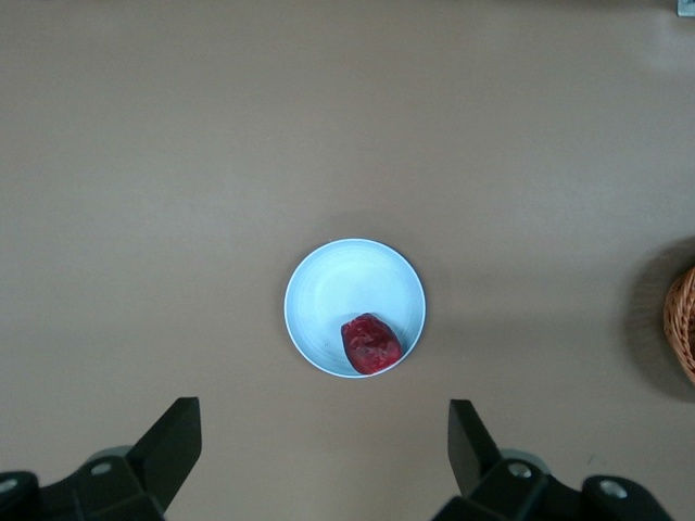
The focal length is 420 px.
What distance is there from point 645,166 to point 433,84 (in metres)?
0.328

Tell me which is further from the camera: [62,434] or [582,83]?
[62,434]

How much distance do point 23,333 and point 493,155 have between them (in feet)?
2.437

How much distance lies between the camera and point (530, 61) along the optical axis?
594 mm

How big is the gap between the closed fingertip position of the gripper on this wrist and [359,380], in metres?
0.474

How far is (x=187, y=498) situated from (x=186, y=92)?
0.607 meters

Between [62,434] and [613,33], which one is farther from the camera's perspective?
[62,434]

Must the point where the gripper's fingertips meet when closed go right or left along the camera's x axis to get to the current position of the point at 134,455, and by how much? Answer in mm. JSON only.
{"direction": "left", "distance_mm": 50}

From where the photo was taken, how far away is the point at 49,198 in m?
0.612

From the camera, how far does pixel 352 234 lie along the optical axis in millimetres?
612

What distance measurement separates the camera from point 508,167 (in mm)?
604

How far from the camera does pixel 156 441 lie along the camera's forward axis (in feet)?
0.390

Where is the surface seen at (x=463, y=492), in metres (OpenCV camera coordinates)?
(0.034, 0.068, 0.125)

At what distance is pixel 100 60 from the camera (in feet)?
1.965

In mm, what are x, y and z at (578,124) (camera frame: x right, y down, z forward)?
(326, -202, 599)

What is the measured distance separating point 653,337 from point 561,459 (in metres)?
0.228

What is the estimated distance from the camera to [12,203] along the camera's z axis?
2.010 feet

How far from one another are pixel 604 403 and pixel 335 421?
404 millimetres

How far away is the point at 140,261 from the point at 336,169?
31.7cm

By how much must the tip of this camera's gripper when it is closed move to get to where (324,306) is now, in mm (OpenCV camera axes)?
(-28, -2, 447)

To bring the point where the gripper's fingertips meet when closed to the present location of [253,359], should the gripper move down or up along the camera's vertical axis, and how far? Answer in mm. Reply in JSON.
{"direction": "down", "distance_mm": 78}

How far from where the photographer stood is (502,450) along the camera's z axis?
630 mm

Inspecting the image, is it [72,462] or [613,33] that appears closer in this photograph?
[613,33]

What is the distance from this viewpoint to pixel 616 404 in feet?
2.046

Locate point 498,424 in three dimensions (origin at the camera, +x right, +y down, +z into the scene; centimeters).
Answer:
(22.2, 24.0, 62.7)
